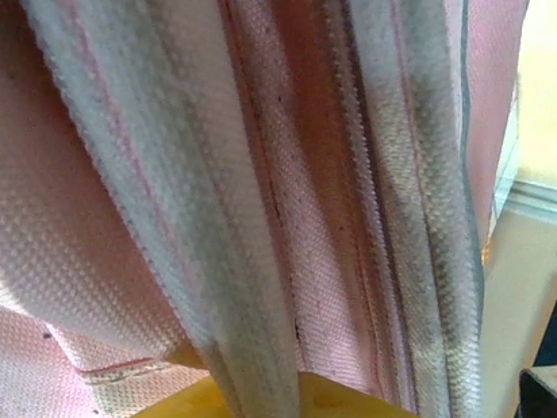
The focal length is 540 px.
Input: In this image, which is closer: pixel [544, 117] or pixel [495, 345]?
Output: pixel [544, 117]
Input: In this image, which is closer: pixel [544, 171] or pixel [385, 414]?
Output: pixel [385, 414]
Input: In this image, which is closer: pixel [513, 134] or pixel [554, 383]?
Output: pixel [554, 383]
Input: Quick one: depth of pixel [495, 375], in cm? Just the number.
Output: 80.3
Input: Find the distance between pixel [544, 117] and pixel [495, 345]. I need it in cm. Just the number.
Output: 34.4
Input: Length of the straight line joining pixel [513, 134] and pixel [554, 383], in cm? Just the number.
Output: 66.6
